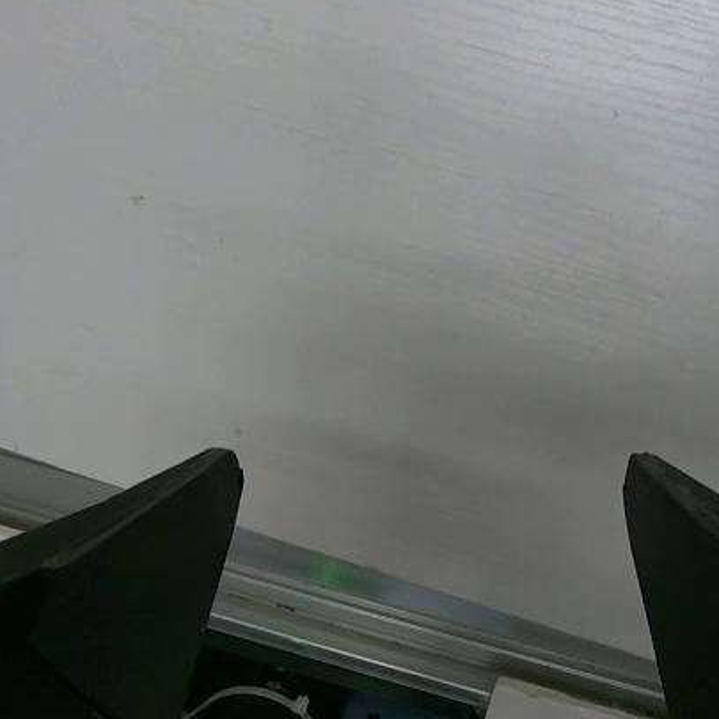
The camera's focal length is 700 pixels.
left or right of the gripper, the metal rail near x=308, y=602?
left
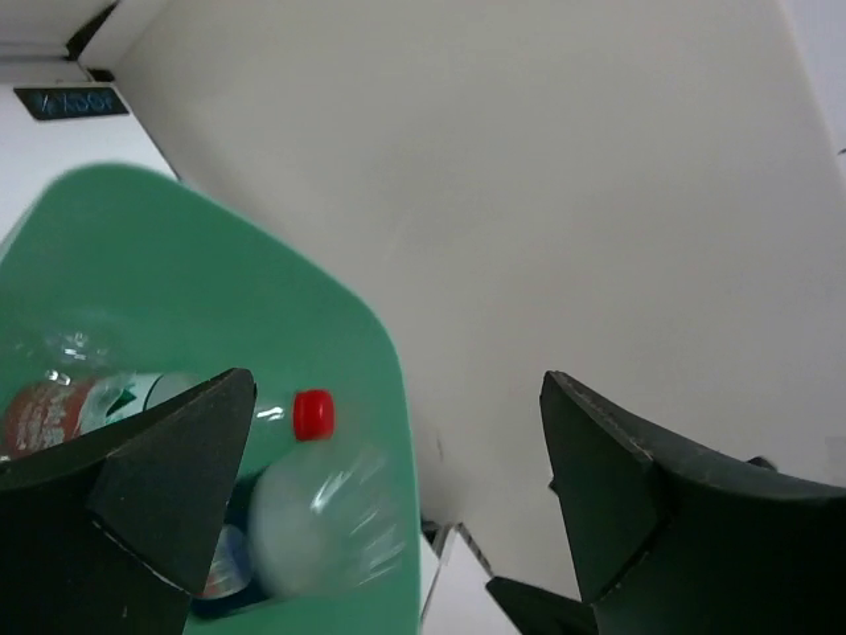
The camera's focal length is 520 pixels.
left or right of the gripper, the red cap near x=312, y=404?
left
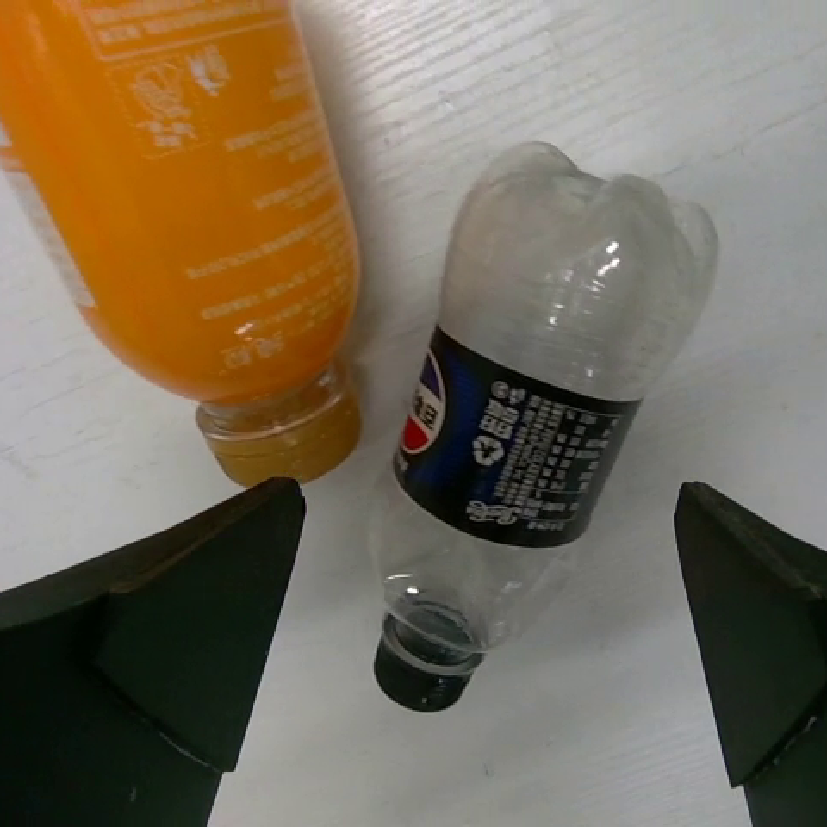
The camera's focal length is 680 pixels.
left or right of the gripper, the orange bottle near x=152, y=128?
left
